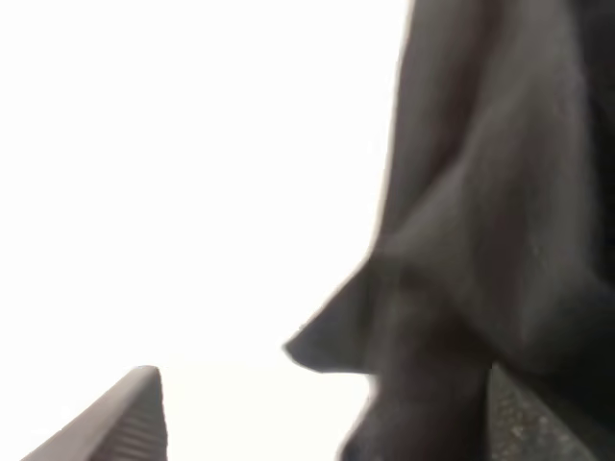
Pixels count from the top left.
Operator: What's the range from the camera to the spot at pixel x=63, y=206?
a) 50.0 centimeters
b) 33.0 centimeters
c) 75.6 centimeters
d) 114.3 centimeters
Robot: b) 33.0 centimeters
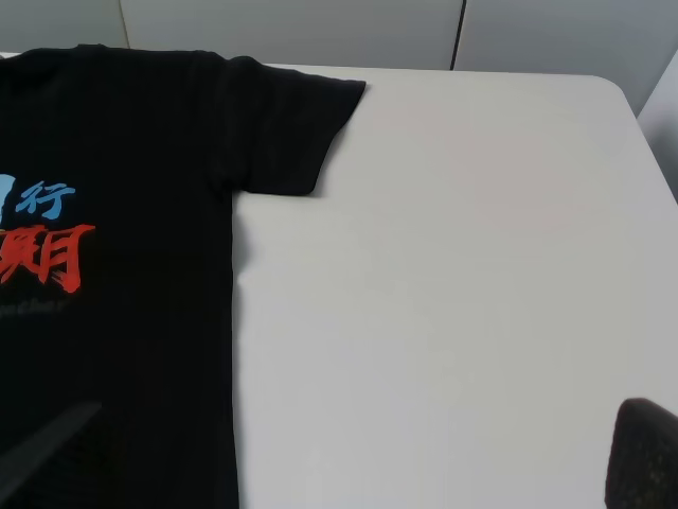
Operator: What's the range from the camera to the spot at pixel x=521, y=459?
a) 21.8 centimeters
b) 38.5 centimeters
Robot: b) 38.5 centimeters
